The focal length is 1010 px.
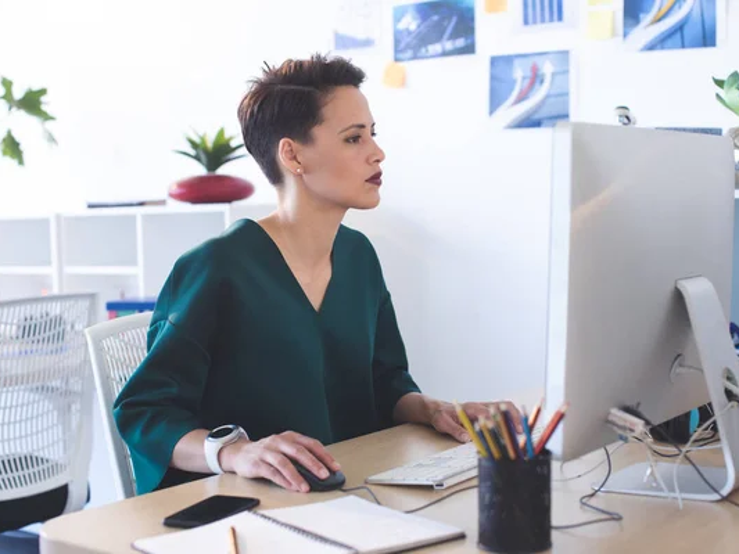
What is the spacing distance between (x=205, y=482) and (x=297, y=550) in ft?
1.04

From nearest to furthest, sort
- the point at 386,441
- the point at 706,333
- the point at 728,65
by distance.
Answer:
the point at 706,333
the point at 386,441
the point at 728,65

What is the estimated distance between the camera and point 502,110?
2.78 m

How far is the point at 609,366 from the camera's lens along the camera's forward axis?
40.8 inches

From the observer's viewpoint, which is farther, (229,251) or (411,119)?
(411,119)

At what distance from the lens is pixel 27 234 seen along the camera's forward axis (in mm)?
3833

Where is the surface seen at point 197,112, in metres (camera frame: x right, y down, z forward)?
(-0.57, -0.55, 3.39)

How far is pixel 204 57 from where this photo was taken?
3343mm

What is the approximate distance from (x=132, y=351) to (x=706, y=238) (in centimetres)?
94

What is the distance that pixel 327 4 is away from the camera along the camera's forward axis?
10.0ft

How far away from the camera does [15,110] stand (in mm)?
3703

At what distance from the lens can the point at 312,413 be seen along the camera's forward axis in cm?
156

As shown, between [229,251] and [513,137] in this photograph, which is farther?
[513,137]

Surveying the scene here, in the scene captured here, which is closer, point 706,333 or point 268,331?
point 706,333

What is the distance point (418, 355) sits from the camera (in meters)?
3.00

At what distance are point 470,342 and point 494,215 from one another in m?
0.38

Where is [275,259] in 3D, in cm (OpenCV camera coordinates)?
(-15, -3, 157)

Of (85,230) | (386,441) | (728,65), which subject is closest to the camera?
(386,441)

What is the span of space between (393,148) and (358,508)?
78.6 inches

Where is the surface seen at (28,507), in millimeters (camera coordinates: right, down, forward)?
(-738, 500, 2198)

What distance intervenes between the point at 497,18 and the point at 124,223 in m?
1.55

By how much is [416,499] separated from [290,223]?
63 centimetres

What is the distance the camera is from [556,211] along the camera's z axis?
37.9 inches
